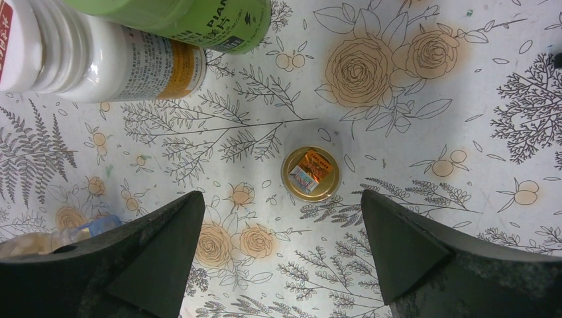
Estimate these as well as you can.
[request] Right or left: which way to slide the gripper toward the green-lidded bottle at [223, 26]? Answer in a sentence.
[reply] That's left.
[request] Sideways distance, fingertips to the round bottle cap at [20, 34]? Tell me briefly.
[reply] Around 8.9 cm left.
[request] I need to center on the white bottle at [75, 56]. Shift left or right? Tell me briefly.
[reply] left
[request] 2.7 cm forward along the gripper axis — would that still leave it short of the round bottle cap at [20, 34]? Yes or no?
[reply] No
